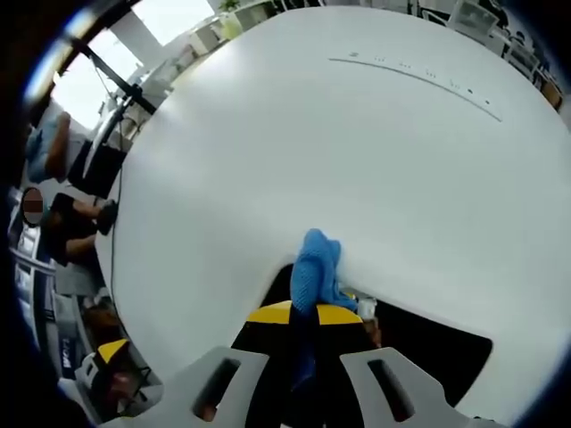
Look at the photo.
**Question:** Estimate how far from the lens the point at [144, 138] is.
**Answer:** Approx. 32.4 centimeters

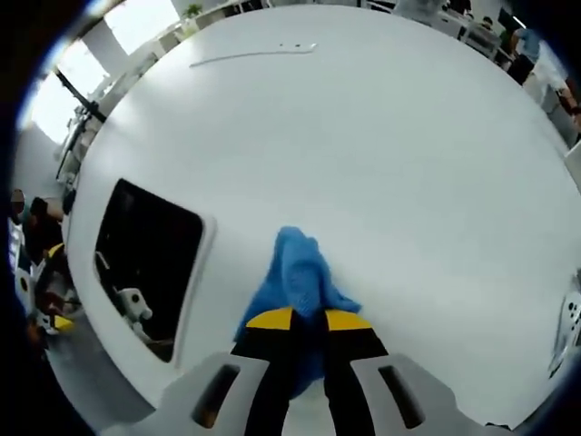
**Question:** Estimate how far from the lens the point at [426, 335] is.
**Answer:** Approx. 10.8 centimeters

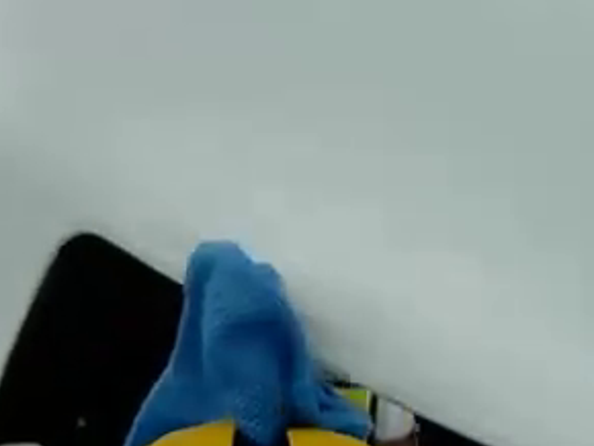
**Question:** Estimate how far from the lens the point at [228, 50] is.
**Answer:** Approx. 16.7 centimeters

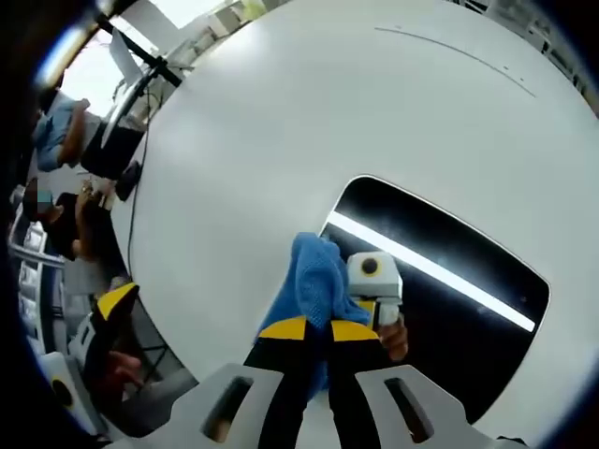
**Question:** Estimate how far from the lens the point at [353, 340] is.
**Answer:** Approx. 7.9 centimeters

